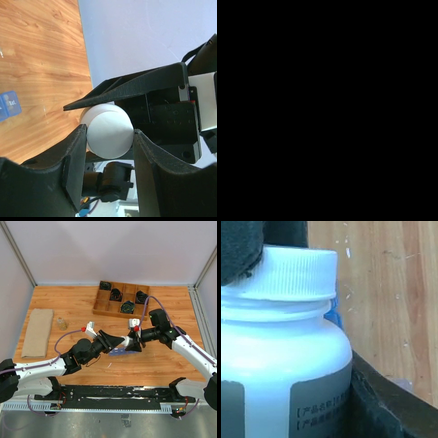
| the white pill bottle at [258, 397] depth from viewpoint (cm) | 8.9 |
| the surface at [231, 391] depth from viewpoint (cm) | 8.8 |
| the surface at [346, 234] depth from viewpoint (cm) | 34.1 |
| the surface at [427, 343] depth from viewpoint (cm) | 32.8 |
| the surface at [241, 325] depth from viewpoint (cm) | 9.1 |
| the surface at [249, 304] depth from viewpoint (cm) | 8.9 |
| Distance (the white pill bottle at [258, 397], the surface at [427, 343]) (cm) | 25.6 |
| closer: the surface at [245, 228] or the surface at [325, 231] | surface at [245, 228] |
